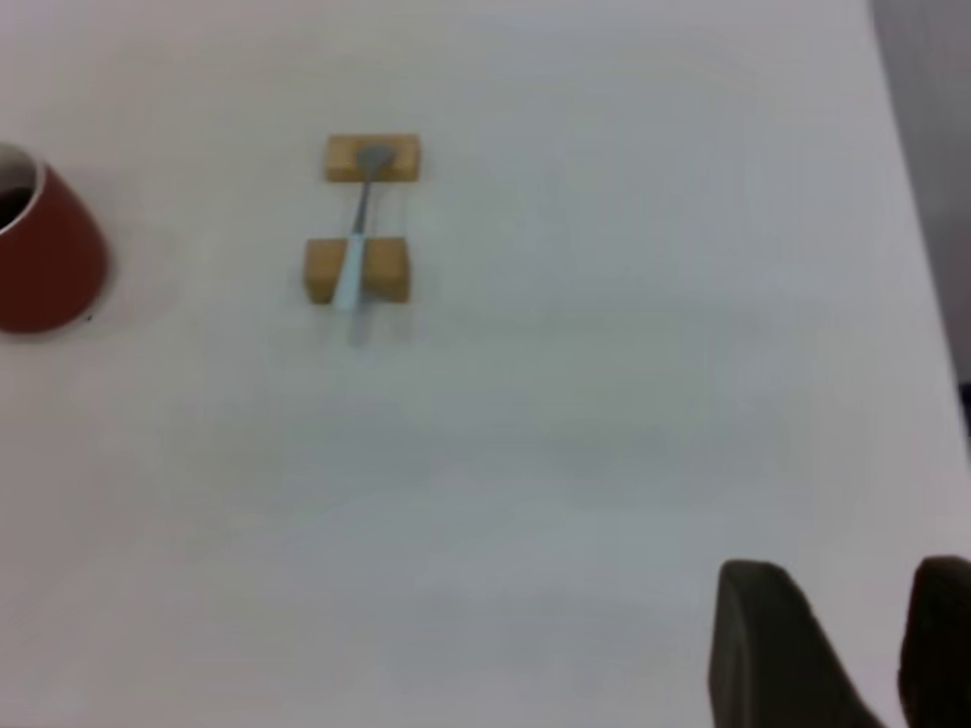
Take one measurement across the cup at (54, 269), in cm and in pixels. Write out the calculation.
Actual span ≈ 9.5 cm
Edges: (54, 170), (54, 328)
Span in the image = 328 − 170 = 158 px
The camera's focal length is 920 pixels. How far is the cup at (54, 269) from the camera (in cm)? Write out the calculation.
Distance from the camera = focal length × actual span / span in the image = 920 × 9.5 / 158 = 55.3 cm
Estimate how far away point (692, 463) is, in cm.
51.8
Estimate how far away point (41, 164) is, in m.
0.529
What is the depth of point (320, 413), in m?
0.539
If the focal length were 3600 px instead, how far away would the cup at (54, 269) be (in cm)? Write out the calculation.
Distance from the camera = focal length × actual span / span in the image = 3600 × 9.5 / 158 = 216.5 cm
